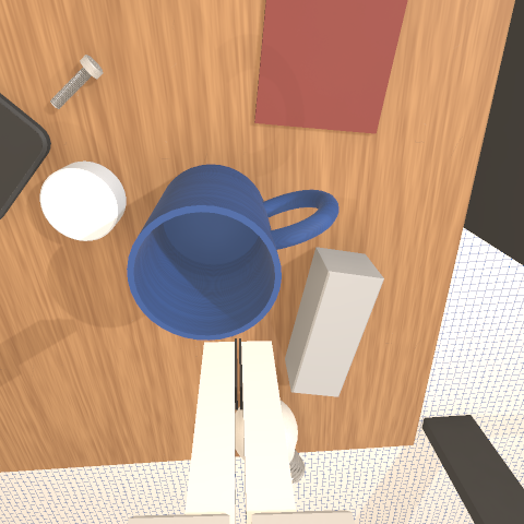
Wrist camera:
From the fingertips, the distance to the bolt comes to seventeen centimetres.
In the gripper's frame, the tile seen at (326, 62) sits relative to its pointing line, up or down, at nine centimetres up.
Counting only the direction the gripper points, the tile seen at (326, 62) is ahead of the jaw tips by thirteen centimetres.
The side offset from the fingertips to the block seen at (331, 320) works out to six centimetres to the right.
The camera sees the mug at a depth of twenty-five centimetres.
Before approaching the cylinder, the arm must first move nine centimetres to the left and two centimetres up.
Relative to the gripper's fingertips, the spot at pixel (216, 190) is positioned one centimetre to the left, four centimetres up and seven centimetres forward.
The left/right gap between the gripper fingers and the tile seen at (326, 62) measures five centimetres to the right.
